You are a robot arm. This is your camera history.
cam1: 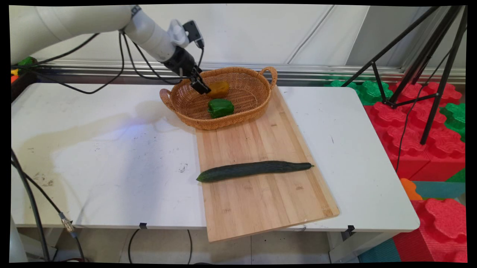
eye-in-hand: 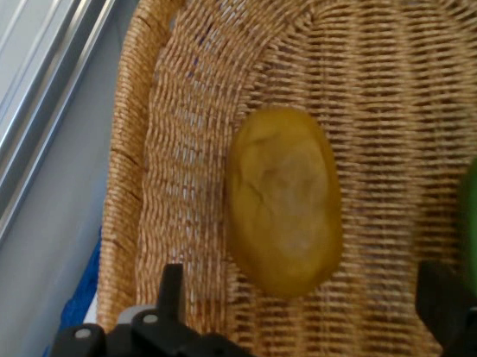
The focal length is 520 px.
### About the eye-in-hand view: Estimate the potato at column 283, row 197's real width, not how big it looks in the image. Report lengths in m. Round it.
0.05m

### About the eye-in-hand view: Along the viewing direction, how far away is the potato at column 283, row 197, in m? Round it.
0.24m

